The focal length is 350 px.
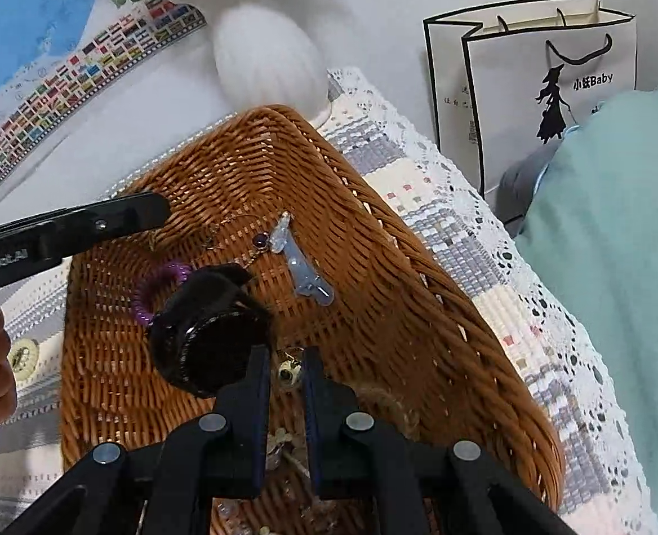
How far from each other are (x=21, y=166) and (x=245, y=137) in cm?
34.9

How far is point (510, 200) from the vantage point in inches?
14.40

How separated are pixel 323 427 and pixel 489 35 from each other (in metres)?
0.352

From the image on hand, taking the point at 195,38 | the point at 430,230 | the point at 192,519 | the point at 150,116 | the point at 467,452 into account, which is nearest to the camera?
the point at 192,519

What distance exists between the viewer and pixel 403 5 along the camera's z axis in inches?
12.19

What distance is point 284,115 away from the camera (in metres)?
0.214

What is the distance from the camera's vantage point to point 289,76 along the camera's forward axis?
247mm

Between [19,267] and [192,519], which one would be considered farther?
[19,267]

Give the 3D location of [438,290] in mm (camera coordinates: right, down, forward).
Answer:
(38, 8, 115)

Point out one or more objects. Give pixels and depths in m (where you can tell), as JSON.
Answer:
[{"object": "pale blue hair clip", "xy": [304, 263], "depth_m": 0.188}, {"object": "brown wicker basket", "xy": [400, 252], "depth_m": 0.128}, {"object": "paper bag", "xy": [541, 78], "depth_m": 0.302}, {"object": "black watch", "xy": [208, 336], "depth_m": 0.139}, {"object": "purple coil hair tie", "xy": [153, 286]}]

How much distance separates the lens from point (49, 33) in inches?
8.36

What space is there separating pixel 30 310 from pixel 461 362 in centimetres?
47.5

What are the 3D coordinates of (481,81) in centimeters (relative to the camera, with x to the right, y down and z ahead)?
(16.1, -18.6, 29.2)

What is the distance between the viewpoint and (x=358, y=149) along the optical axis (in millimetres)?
270

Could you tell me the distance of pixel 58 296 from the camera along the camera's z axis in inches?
12.24

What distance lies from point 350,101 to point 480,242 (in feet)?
0.658

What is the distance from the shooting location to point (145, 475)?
6.1 centimetres

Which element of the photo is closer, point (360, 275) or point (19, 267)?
point (19, 267)
